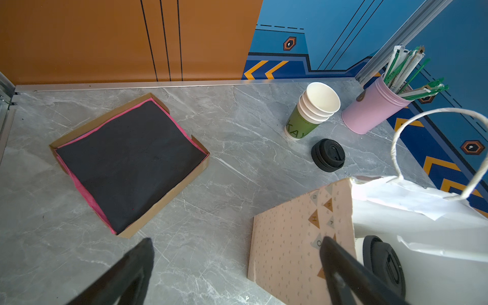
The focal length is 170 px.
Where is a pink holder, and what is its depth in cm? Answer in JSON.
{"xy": [372, 111], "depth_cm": 52.4}
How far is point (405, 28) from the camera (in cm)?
61.9
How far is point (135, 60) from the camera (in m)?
0.45
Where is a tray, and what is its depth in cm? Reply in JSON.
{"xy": [169, 198], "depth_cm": 33.2}
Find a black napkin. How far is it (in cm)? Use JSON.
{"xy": [129, 161], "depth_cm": 33.6}
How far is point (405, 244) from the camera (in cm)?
26.7
